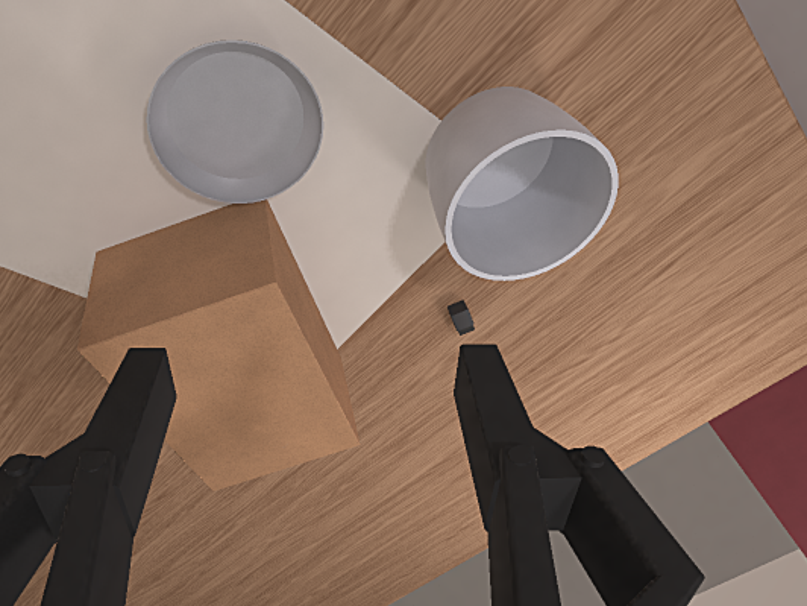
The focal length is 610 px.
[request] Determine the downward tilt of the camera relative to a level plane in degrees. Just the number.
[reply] 44
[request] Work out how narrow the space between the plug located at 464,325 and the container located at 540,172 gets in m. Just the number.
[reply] 0.090
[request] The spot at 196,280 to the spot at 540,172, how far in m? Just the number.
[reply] 0.253
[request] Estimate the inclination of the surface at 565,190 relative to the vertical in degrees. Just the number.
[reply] 7
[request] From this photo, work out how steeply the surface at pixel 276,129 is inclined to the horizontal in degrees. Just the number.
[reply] 0
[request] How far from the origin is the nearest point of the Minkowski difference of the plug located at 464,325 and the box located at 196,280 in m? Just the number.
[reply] 0.102
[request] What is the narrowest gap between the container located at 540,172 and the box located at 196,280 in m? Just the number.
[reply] 0.102
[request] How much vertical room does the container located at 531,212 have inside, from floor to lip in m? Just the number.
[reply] 0.070
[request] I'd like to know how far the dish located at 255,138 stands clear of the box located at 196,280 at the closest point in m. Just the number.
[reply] 0.005
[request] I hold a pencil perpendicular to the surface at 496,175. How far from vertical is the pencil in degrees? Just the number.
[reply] 0
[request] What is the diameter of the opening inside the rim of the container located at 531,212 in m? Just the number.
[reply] 0.100
